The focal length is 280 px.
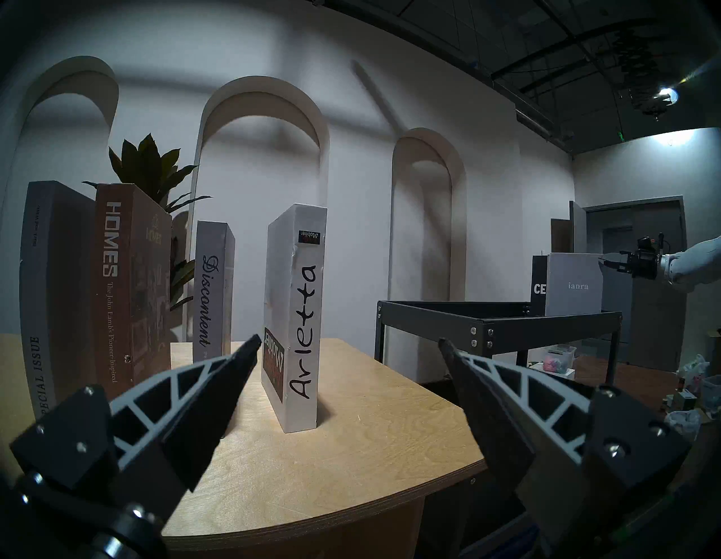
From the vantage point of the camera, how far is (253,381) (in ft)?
1.499

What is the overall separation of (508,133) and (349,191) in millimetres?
2046

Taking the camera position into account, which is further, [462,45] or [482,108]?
[462,45]

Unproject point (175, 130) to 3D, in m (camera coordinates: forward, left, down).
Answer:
(1.355, 0.981, -0.813)

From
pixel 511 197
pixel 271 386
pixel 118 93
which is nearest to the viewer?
pixel 271 386

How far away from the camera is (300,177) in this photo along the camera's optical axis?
6.135 feet

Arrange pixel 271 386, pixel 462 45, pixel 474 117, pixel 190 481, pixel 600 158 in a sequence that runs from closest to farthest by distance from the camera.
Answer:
1. pixel 190 481
2. pixel 271 386
3. pixel 474 117
4. pixel 600 158
5. pixel 462 45

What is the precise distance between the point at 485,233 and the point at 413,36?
1.847 meters

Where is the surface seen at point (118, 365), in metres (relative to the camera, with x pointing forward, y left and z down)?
(0.236, 0.234, 0.088)

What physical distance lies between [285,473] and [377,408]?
178 mm

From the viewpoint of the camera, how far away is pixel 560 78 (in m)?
3.502

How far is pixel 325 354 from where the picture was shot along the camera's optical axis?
0.645m

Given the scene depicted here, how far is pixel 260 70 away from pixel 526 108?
3.129m

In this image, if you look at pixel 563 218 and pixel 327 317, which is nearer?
pixel 327 317

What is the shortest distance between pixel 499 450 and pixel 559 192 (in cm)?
457.4

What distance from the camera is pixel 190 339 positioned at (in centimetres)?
158.5

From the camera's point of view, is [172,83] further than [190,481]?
Yes

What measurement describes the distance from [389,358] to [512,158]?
235.6 cm

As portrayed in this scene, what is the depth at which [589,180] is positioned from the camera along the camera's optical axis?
3448 mm

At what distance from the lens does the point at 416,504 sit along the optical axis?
0.259m

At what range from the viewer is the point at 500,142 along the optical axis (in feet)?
8.374

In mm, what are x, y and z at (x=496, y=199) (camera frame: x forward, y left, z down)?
(2492, -1360, -741)

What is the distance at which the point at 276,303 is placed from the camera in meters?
0.369
